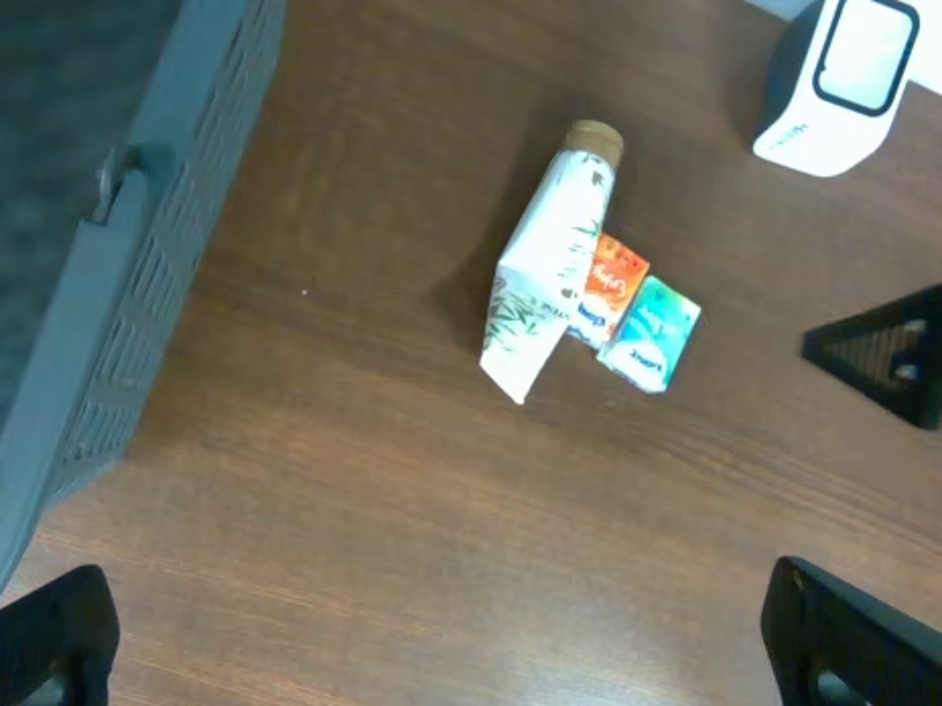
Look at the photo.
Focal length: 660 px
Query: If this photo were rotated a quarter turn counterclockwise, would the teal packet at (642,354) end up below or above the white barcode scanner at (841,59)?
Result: below
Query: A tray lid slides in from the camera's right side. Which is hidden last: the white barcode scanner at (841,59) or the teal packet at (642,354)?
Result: the teal packet
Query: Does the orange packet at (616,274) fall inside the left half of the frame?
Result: no
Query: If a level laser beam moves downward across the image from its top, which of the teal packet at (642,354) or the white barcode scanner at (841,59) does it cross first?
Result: the white barcode scanner
